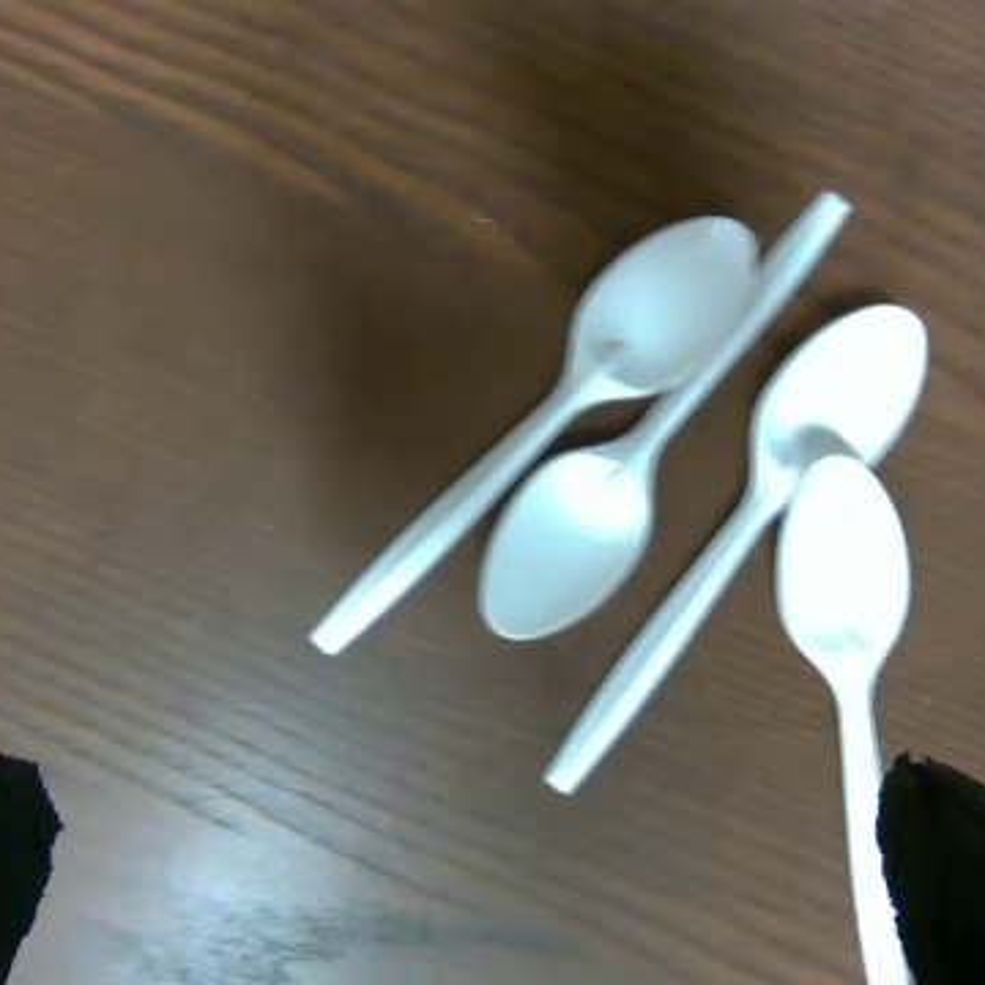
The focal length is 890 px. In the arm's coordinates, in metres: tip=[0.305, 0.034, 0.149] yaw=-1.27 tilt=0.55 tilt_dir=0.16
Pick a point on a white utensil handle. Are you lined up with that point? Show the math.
White utensil handle: pixel (652, 655)
Where the gripper would land: (402, 661)
Offset right in the picture ≈ 0.072 m
Offset up in the picture ≈ 0.002 m
Picture right, in the arm's axes = (cos(yaw), sin(yaw)) = (cos(-1.27), sin(-1.27)) = (0.296, -0.955)
Picture up, in the arm's axes = (-sin(yaw), cos(yaw)) = (0.955, 0.296)
Move = offset right · picture right + offset up · picture up = 0.072 · (0.296, -0.955) + 0.002 · (0.955, 0.296) = (0.023, -0.068) m
Target = tip + move = (0.305, 0.034) + (0.023, -0.068) = (0.328, -0.034) m
Length of the move = √(0.023² + (-0.068)²) = 0.072 m
Lined up (within 0.02 m)? 0.072 ≥ 0.02, so no
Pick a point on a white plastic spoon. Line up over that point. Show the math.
White plastic spoon: pixel (846, 387)
Where the gripper would land: (402, 661)
Offset right in the picture ≈ 0.126 m
Offset up in the picture ≈ 0.079 m
Picture right, in the arm's axes = (cos(yaw), sin(yaw)) = (cos(-1.27), sin(-1.27)) = (0.296, -0.955)
Picture up, in the arm's axes = (-sin(yaw), cos(yaw)) = (0.955, 0.296)
Move = offset right · picture right + offset up · picture up = 0.126 · (0.296, -0.955) + 0.079 · (0.955, 0.296) = (0.113, -0.097) m
Target = tip + move = (0.305, 0.034) + (0.113, -0.097) = (0.418, -0.063) m
Length of the move = √(0.113² + (-0.097)²) = 0.149 m
Already lined up (within 0.02 m)? 0.149 ≥ 0.02, so no
